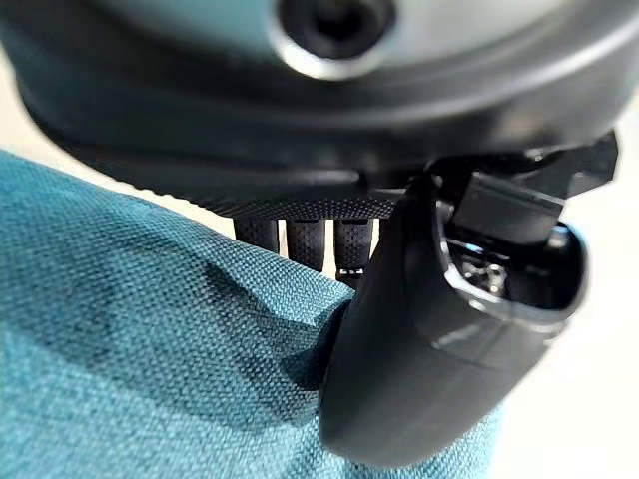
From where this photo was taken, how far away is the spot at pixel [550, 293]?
approximately 6.0 cm

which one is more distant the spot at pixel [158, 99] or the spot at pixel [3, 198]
the spot at pixel [3, 198]

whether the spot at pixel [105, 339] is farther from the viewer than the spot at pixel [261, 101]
yes

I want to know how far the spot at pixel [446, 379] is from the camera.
approximately 6.4 cm

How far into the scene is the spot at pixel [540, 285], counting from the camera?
approximately 6.2 cm

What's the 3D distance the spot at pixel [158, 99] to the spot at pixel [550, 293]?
approximately 8.1 cm

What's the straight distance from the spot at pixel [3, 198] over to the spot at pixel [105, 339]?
approximately 4.9 cm

